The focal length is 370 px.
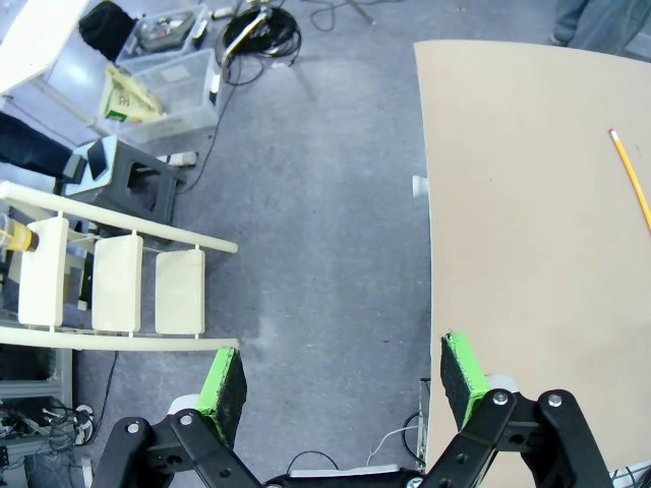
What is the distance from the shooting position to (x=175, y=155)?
61.66 inches

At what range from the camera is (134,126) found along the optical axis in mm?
1561

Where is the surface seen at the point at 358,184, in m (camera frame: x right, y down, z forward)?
(0.124, -0.241, 1.356)

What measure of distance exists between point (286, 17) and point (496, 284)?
5.936 feet

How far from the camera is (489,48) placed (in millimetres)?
441

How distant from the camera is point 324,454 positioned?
116.2 centimetres

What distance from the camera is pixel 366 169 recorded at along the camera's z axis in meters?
1.363

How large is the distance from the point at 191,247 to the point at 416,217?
34.58 inches

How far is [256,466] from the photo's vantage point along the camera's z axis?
1210 millimetres

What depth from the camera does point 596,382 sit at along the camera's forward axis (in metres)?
0.330

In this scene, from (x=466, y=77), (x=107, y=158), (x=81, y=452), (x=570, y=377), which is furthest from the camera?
(x=81, y=452)

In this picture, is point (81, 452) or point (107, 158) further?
point (81, 452)

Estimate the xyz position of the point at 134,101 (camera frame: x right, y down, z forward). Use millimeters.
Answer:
(-910, -707, 1505)

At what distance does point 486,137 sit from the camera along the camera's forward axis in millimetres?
417

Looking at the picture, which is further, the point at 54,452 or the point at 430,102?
the point at 54,452

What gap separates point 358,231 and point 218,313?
622mm

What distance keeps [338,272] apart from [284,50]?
1.119 m
